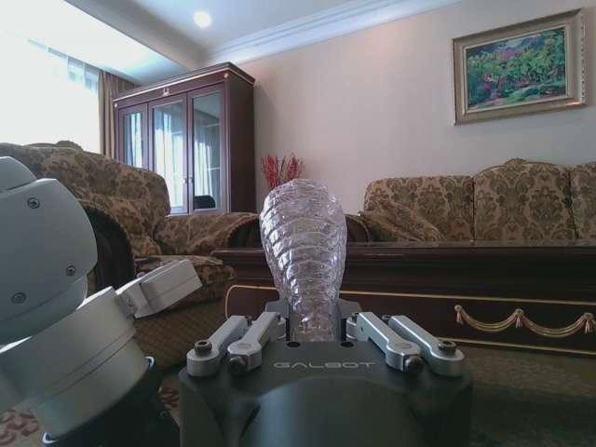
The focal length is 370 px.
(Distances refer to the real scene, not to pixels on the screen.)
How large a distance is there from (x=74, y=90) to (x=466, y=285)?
4048mm

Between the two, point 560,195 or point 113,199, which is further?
point 560,195

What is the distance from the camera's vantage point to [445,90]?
2.761 meters

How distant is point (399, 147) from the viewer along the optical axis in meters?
2.915

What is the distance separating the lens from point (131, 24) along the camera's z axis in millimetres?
3153

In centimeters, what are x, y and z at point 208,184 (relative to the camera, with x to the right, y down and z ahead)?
(-78.2, -37.7, 334.7)

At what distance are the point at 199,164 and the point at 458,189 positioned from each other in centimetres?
221.7

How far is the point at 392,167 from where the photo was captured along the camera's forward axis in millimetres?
2941

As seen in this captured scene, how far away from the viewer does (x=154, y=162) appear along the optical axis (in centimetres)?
362.0

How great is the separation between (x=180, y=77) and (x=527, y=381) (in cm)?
340.7

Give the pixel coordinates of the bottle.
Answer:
[304,248]

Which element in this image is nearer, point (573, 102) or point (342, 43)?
point (573, 102)

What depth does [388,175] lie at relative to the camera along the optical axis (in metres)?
2.950

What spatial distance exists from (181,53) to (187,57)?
9.1cm

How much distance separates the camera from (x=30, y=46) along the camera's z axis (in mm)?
3208

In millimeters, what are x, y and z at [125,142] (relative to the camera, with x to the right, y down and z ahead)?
(-1772, -875, 3824)

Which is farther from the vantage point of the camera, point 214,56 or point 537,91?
point 214,56

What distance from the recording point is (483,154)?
264.0 centimetres
